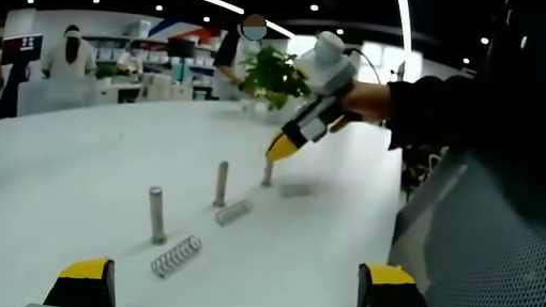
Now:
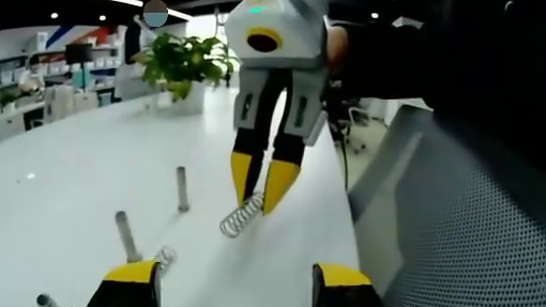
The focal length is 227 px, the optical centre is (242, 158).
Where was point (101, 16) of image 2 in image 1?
[205, 17]
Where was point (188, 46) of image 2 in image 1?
[290, 62]
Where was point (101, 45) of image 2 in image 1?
[202, 45]
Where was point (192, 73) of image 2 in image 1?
[289, 87]
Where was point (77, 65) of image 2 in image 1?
[177, 59]
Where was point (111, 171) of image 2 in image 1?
[208, 148]
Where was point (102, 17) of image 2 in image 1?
[206, 19]
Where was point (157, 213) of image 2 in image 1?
[242, 183]
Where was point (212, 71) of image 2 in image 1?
[306, 89]
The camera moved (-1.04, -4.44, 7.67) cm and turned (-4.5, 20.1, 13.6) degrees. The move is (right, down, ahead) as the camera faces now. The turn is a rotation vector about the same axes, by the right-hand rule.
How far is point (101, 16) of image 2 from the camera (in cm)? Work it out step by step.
Match in image 1: (205, 17)
Lens distortion: too large to triangulate
Estimated depth ≈ 363.4 cm
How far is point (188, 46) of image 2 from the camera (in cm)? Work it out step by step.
Match in image 1: (290, 62)
Lens distortion: too large to triangulate
Estimated depth ≈ 74.6 cm
